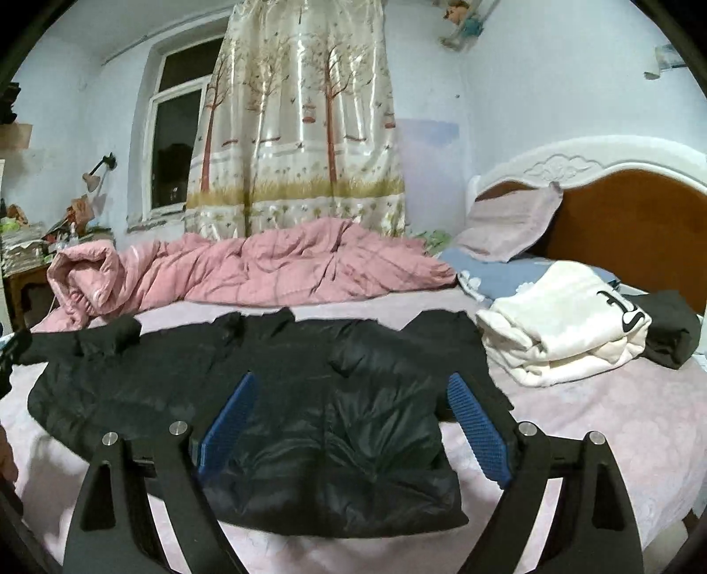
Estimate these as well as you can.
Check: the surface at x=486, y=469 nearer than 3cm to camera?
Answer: No
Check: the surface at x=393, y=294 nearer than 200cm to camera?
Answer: Yes
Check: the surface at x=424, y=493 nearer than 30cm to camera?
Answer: Yes
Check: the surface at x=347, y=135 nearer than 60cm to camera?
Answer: No
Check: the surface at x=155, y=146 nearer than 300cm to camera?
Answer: Yes
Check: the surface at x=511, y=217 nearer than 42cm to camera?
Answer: No
